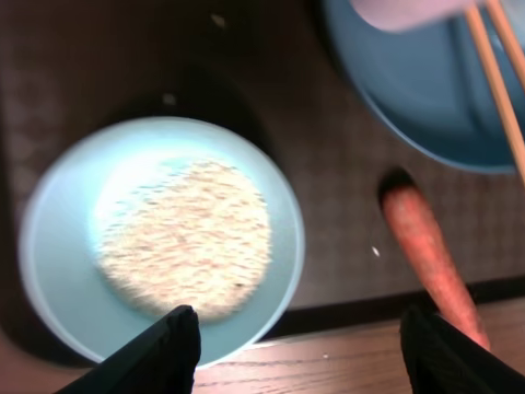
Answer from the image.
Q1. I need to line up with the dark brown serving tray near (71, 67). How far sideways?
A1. Left: 11.6 cm.

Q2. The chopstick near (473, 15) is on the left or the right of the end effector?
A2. Right.

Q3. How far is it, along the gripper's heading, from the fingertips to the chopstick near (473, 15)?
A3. About 15.4 cm.

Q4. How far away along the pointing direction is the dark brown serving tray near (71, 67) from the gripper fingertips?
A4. About 12.2 cm.

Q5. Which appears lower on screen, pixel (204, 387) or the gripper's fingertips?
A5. Pixel (204, 387).

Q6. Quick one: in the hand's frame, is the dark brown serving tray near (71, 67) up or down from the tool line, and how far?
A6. Up: 5.3 cm.

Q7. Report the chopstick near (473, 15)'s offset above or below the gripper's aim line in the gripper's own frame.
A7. Up: 7.7 cm.

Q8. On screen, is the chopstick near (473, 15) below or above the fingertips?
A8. Above.

